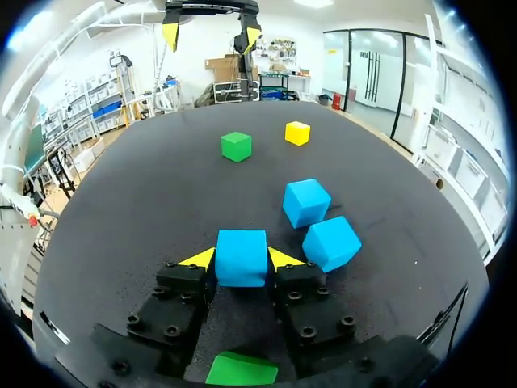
Sweeping your eyes across the image from left to right, which do you reach first, the blue cube @ 331,242 or the green cube @ 236,143?
the green cube
Which side of the green cube @ 236,143, left or right as the camera sees it, would you poke so that it slides farther from the blue cube @ 331,242?
right
Would the blue cube @ 331,242 lead if the blue cube @ 331,242 and the green cube @ 236,143 got reeled in toward the camera together?
yes
If a function returns true when its first argument is nearer the camera, does `check(the green cube @ 236,143, the blue cube @ 331,242)` return true?
no
